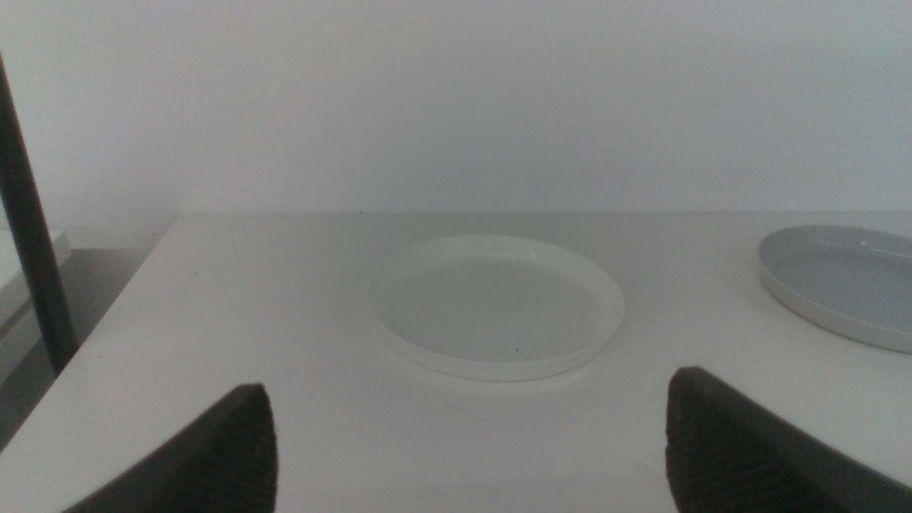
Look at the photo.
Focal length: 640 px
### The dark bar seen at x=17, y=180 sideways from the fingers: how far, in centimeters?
left by 26.0

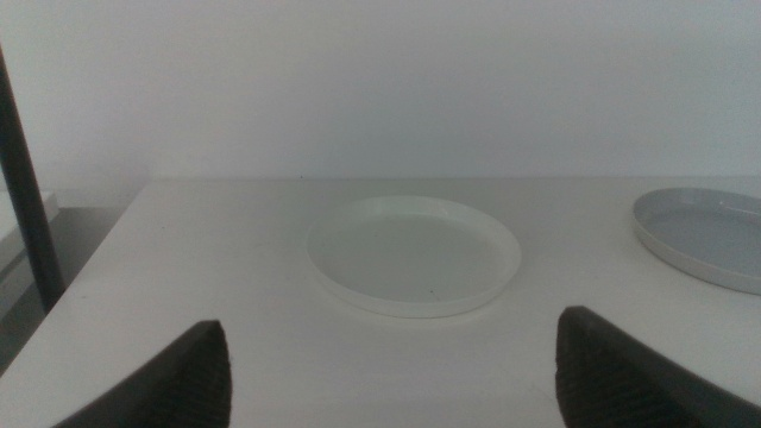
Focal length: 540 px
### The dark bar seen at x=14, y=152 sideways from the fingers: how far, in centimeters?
left by 26.0

